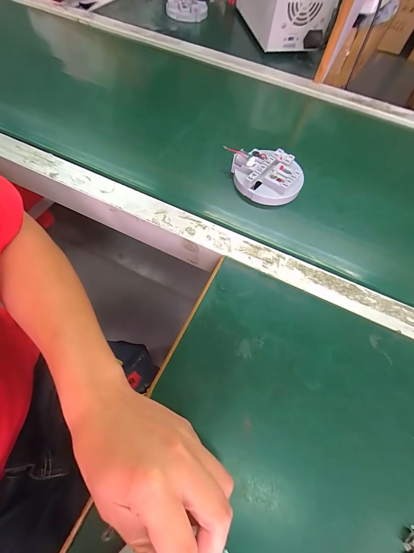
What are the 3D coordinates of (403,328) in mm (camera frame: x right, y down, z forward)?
(224, 59, 290)

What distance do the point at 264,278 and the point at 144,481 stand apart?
8.67 inches

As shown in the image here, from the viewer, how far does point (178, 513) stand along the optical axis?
150 millimetres

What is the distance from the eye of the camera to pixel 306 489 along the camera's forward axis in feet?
0.714

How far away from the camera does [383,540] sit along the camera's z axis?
0.206 meters

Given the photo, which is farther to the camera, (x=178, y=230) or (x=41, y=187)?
(x=41, y=187)

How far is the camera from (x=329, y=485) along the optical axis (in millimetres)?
221

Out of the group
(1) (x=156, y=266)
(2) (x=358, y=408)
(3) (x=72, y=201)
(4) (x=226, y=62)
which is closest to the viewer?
(2) (x=358, y=408)

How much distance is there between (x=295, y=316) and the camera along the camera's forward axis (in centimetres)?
28.5

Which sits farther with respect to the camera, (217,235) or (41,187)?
(41,187)

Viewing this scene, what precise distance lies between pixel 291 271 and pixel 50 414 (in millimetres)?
376

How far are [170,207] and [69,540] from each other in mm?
340

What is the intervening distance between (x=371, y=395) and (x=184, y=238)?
10.51 inches

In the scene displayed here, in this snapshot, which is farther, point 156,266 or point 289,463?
point 156,266

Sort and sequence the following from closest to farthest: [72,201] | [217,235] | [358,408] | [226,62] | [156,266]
1. [358,408]
2. [217,235]
3. [72,201]
4. [226,62]
5. [156,266]

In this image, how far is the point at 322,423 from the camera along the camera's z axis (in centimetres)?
23.9

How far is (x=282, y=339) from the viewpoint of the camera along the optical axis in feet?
0.893

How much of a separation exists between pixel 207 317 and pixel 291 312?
9.5cm

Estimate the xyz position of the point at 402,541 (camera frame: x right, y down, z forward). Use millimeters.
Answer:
(158, 214, 206)

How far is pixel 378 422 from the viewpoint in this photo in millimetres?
242

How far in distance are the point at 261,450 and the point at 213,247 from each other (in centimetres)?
22.1

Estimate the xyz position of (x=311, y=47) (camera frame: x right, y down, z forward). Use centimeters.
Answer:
(23.8, -51.9, 57.9)

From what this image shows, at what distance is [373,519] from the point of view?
0.212 meters
